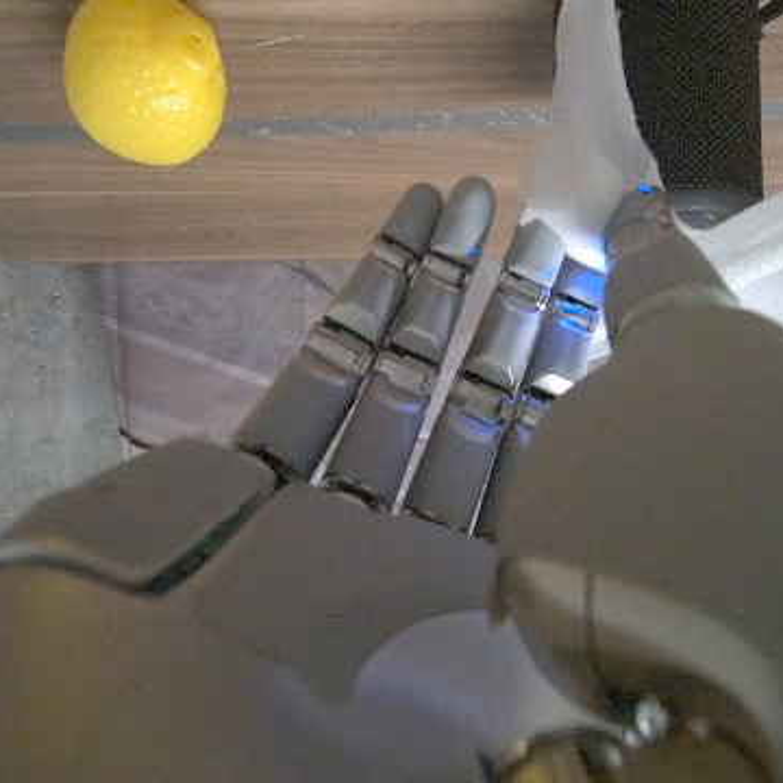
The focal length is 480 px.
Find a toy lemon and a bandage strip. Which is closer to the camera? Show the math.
Toy lemon: pixel (144, 77), depth ≈ 18.6 cm
Bandage strip: pixel (590, 109), depth ≈ 11.9 cm
Comparison: 11.9 < 18.6
Closer to the camera: bandage strip
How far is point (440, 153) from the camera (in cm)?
32.6
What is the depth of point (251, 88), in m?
0.26
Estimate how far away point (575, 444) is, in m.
0.06
